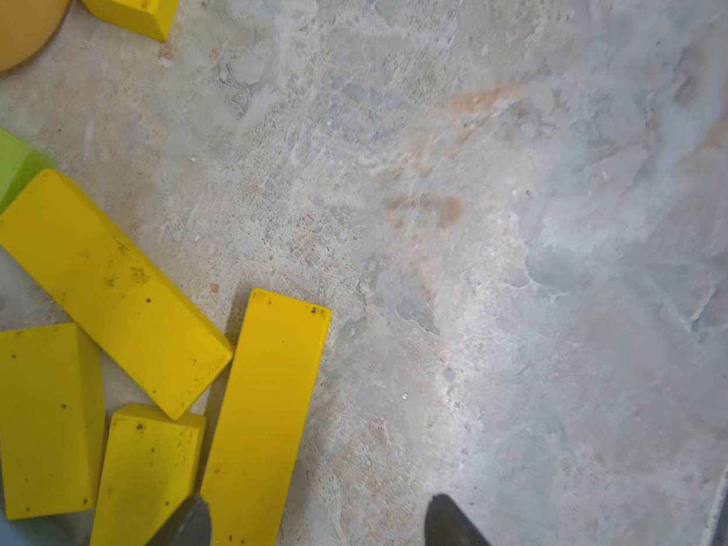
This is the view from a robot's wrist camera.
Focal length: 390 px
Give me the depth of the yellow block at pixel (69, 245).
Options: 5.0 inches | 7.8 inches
5.0 inches
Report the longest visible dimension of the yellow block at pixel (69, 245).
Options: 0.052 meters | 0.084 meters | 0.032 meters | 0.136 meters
0.084 meters
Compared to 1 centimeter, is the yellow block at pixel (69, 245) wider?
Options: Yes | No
Yes
